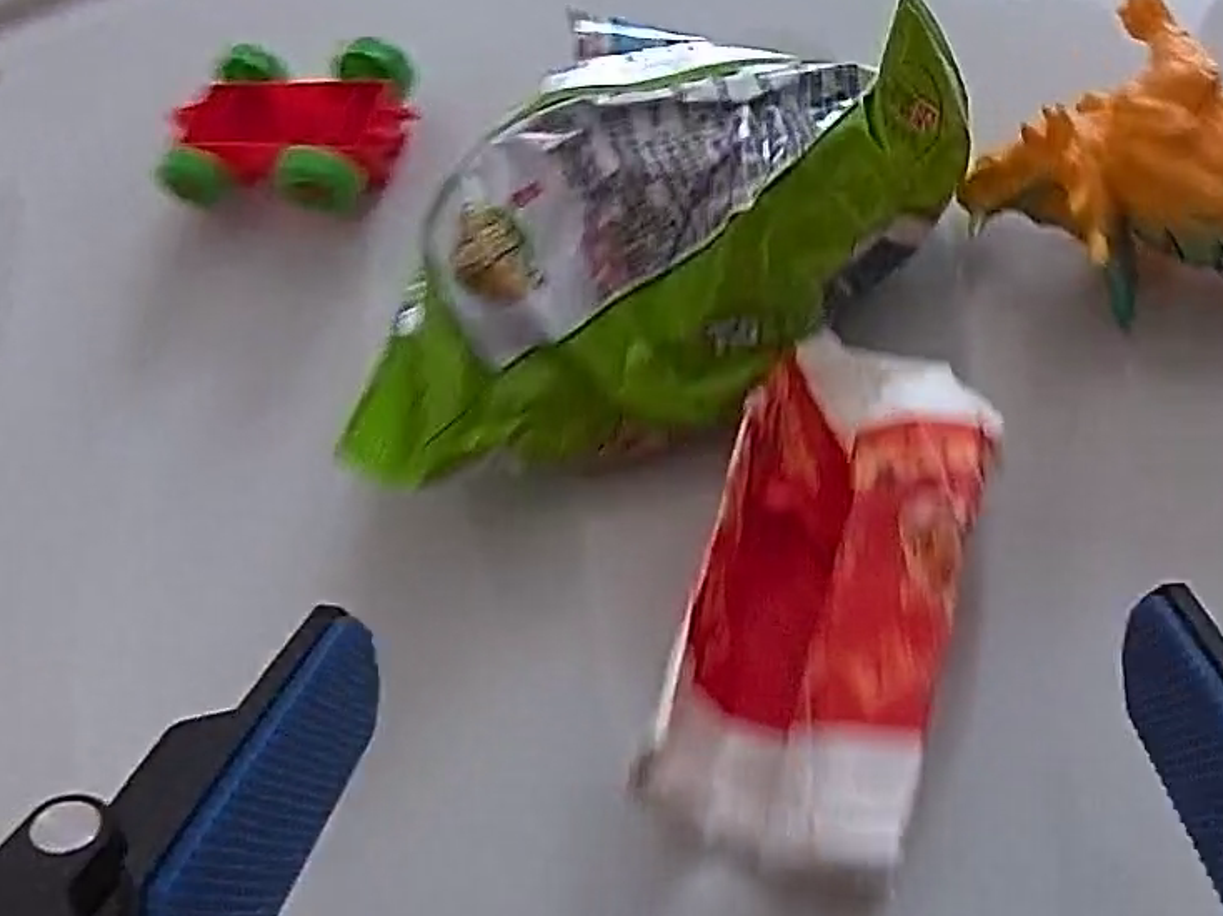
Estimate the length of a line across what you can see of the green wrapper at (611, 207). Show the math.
Physical span ≈ 5.9 cm
Edges: (523, 108), (762, 375)
Span in the image = sqrt((762 - 523)^2 + (375 - 108)^2) = 358 px
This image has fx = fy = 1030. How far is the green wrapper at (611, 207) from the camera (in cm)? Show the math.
Distance from the camera = focal length * physical span / span in the image = 1030 * 5.9 / 358 = 17.0 cm
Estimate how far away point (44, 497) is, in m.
0.191
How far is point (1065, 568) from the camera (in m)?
0.154
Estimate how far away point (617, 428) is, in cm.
16.5
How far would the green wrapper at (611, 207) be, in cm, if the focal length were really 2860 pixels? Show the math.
Distance from the camera = focal length * physical span / span in the image = 2860 * 5.9 / 358 = 47.1 cm
